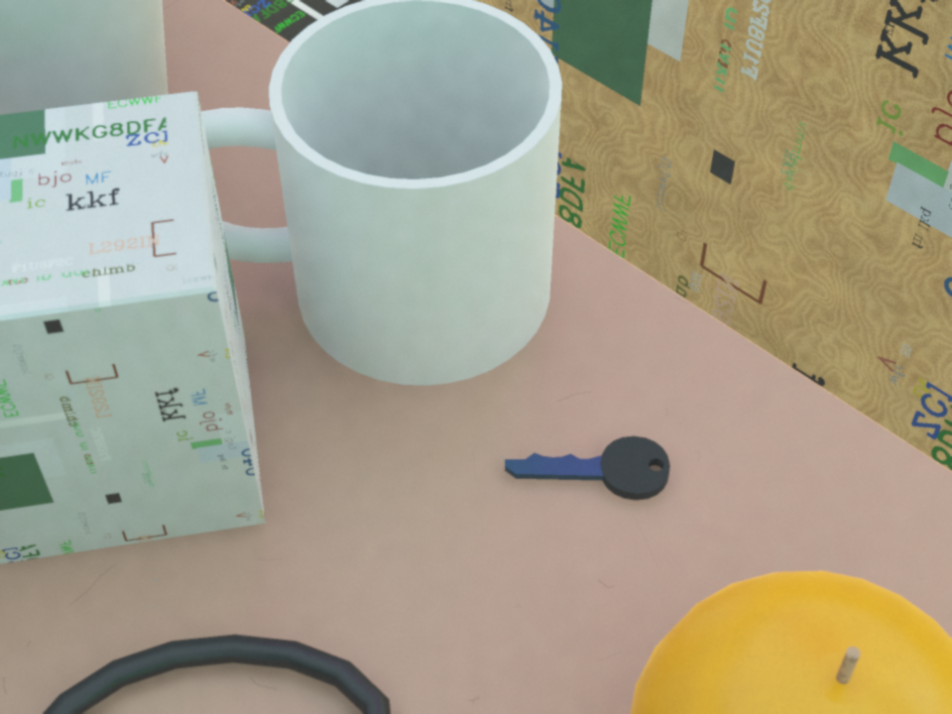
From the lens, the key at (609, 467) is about 0.39 metres away.
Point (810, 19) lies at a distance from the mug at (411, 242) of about 0.48 metres.
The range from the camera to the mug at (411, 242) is 0.36 metres.
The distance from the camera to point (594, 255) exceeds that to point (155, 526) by 0.07 metres.
